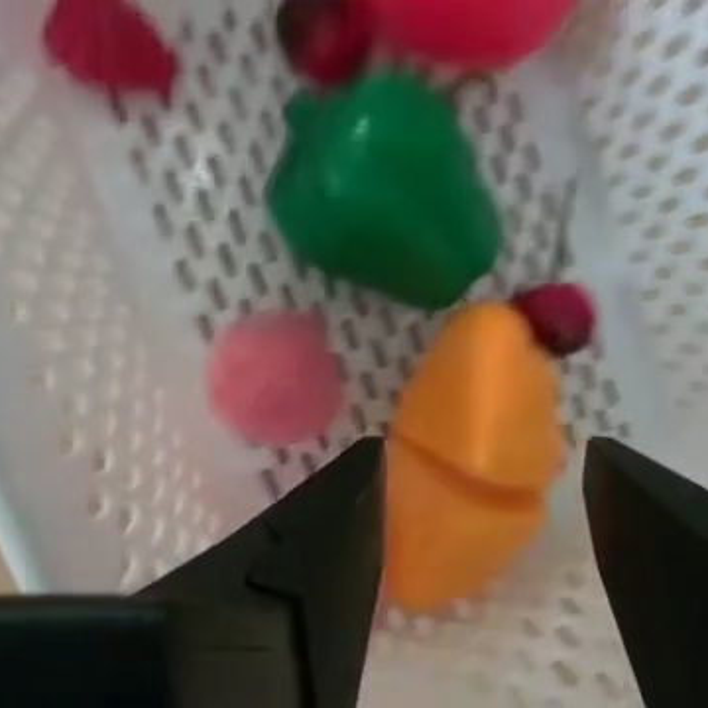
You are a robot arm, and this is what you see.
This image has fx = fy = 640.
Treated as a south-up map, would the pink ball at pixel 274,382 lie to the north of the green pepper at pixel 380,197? yes
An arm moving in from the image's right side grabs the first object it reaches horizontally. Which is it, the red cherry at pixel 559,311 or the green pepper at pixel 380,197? the red cherry
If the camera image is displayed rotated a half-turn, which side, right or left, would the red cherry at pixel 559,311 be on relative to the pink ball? left
